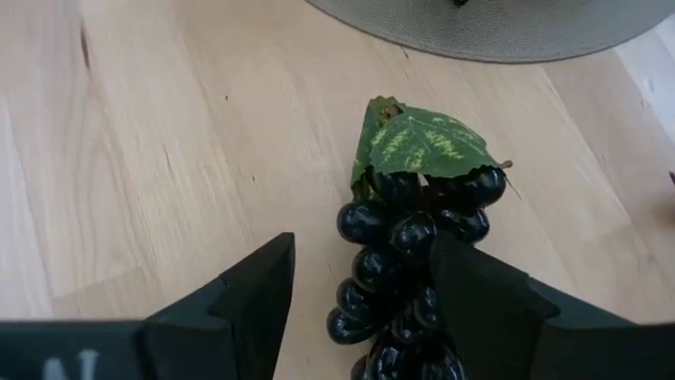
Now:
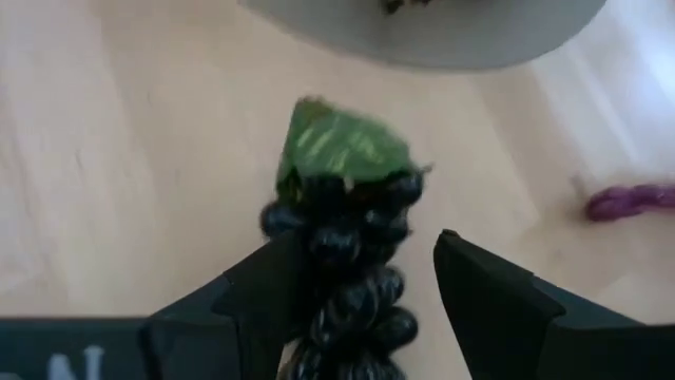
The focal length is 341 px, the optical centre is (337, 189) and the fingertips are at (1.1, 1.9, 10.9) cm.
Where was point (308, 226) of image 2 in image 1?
[385, 225]
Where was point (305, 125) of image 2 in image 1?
[379, 124]
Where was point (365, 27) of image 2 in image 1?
[434, 22]
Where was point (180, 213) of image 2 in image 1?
[261, 215]
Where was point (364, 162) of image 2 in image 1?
[443, 159]
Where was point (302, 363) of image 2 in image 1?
[380, 360]
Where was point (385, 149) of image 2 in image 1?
[464, 145]
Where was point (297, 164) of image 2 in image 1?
[374, 162]
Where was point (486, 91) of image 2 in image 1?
[565, 82]
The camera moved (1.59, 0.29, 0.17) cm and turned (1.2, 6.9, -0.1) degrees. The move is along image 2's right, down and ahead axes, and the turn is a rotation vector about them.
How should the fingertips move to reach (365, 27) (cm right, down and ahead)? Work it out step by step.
Same point in image 1: (434, 22)
Lens distortion: small
Corrected for the turn = (434, 22) rotated by (-1.2, -6.9, 0.1) degrees = (390, 35)
Disparity in x = 390 − 365 = 25 px
Pixels from centre = 390 − 337 = 53 px
Depth = (focal length × move right − pixels from centre × move ahead) ÷ disparity = (341 × 1.59 − 53 × 0.17) ÷ 25 = (542.19 − 9.01) ÷ 25 = 533.18 ÷ 25 = 21.3 cm
Right of the camera = (x − centre x) × depth ÷ focal length = (365 − 337) × 21.3 ÷ 341 = 1.7 cm
Down from the camera = (y − centre y) × depth ÷ focal length = (27 − 189) × 21.3 ÷ 341 = -10.1 cm
Offset = (right, down, depth) − fingertips = (1.7, -10.1, 21.3) − (1.1, 1.9, 10.9) = (0.6, -12.0, 10.4) cm
If I closed now, would that point be between the fingertips? no
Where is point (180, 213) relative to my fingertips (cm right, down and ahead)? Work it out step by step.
Same point in image 1: (261, 215)
Lens distortion: small
Corrected for the turn = (261, 215) rotated by (-1.2, -6.9, 0.1) degrees = (216, 223)
Disparity in x = 216 − 180 = 36 px
Pixels from centre = 216 − 337 = -121 px
Depth = (focal length × move right − pixels from centre × move ahead) ÷ disparity = (341 × 1.59 − (-121) × 0.17) ÷ 36 = (542.19 − (-20.57)) ÷ 36 = 562.76 ÷ 36 = 15.6 cm
Right of the camera = (x − centre x) × depth ÷ focal length = (180 − 337) × 15.6 ÷ 341 = -7.2 cm
Down from the camera = (y − centre y) × depth ÷ focal length = (213 − 189) × 15.6 ÷ 341 = 1.1 cm
Offset = (right, down, depth) − fingertips = (-7.2, 1.1, 15.6) − (1.1, 1.9, 10.9) = (-8.3, -0.8, 4.7) cm
If I closed now, would that point be between the fingertips? no
